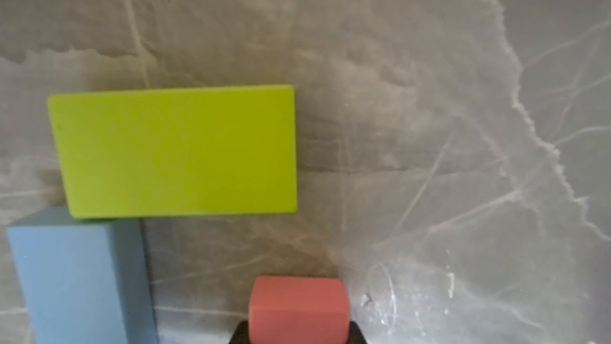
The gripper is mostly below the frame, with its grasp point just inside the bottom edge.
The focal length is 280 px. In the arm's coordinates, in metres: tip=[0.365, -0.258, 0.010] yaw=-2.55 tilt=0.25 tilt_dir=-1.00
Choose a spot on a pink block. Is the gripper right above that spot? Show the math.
Pink block: at (299, 309)
Spot straight below the gripper: (291, 337)
Gap right in the image ≈ 0.003 m
Gap up in the image ≈ 0.020 m
Image right, in the arm's axes = (cos(yaw), sin(yaw)) = (cos(-2.55), sin(-2.55)) = (-0.830, -0.558)
Image up, in the arm's axes = (-sin(yaw), cos(yaw)) = (0.558, -0.830)
Move = gap right × image right + gap up × image up = 0.003 × (-0.830, -0.558) + 0.020 × (0.558, -0.830) = (0.009, -0.018) m
New position = tip + move = (0.365, -0.258) + (0.009, -0.018) = (0.374, -0.276) m
Distance to move = √(0.009² + (-0.018)²) = 0.02012 m
Lined up (within 0.02 m)? 0.02012 ≥ 0.02, so no
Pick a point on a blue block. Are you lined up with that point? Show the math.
Blue block: at (83, 309)
Spot straight below the gripper: (291, 337)
Gap right in the image ≈ -0.060 m
Gap up in the image ≈ 0.019 m
Image right, in the arm's axes = (cos(yaw), sin(yaw)) = (cos(-2.55), sin(-2.55)) = (-0.830, -0.558)
Image up, in the arm's axes = (-sin(yaw), cos(yaw)) = (0.558, -0.830)
Move = gap right × image right + gap up × image up = -0.060 × (-0.830, -0.558) + 0.019 × (0.558, -0.830) = (0.060, 0.018) m
New position = tip + move = (0.365, -0.258) + (0.060, 0.018) = (0.425, -0.240) m
Distance to move = √(0.060² + 0.018²) = 0.063 m
Lined up (within 0.02 m)? 0.063 ≥ 0.02, so no
